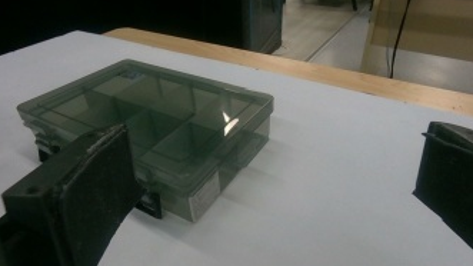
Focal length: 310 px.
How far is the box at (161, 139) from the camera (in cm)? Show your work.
Real size: about 22.2 cm
Edges: (21, 103), (249, 162)
Size in the image = sqrt((249 - 21)^2 + (162 - 103)^2) = 236 px
Distance = focal length * real size / size in the image = 310 * 22.2 / 236 = 29.2 cm
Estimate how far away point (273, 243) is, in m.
0.221
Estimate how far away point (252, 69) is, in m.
0.455
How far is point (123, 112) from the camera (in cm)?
29.4
